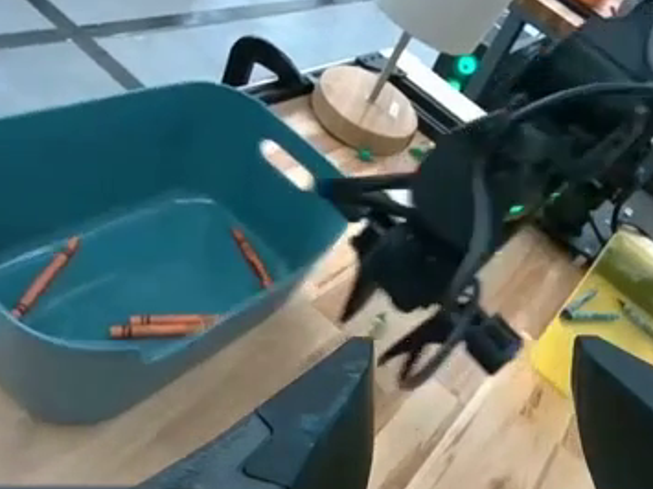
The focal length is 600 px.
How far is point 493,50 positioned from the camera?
6.398 ft

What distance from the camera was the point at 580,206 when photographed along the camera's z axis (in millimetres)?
758

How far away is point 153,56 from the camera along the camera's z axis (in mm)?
2387

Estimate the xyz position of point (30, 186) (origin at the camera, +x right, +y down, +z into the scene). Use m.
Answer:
(-0.217, -0.043, 0.485)

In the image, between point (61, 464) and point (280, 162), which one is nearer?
point (61, 464)

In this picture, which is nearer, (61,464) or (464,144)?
(464,144)

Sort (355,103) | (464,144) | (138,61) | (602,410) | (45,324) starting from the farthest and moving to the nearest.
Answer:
(138,61) → (355,103) → (45,324) → (464,144) → (602,410)

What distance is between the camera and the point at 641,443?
7.3 cm

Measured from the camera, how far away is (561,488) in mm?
504

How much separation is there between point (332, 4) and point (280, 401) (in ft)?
11.52

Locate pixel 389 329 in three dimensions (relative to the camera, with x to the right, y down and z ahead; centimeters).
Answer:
(6.1, 8.1, 56.4)

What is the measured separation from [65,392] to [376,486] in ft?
0.75

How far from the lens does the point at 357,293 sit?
473 millimetres

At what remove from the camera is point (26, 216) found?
0.50 m

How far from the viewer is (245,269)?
563mm

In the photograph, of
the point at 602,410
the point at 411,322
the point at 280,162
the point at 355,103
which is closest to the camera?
the point at 602,410

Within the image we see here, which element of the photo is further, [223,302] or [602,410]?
[223,302]

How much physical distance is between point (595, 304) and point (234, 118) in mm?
478

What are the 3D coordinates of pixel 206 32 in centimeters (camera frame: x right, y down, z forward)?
(-48.6, -89.4, 265.1)

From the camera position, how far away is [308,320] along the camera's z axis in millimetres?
547

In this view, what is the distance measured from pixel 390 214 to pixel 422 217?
0.316 ft

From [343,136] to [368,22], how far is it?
2.82 m

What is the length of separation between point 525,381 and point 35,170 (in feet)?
1.53
